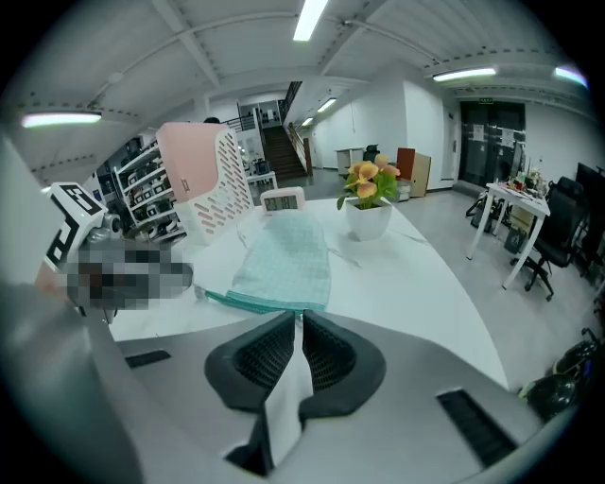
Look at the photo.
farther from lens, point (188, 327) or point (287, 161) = point (287, 161)
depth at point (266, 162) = 2.21 m
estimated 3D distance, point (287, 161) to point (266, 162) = 2.81 m
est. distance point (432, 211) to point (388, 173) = 2.63 m
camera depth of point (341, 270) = 0.21 m
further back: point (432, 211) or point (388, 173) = point (432, 211)
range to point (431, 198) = 2.27 m
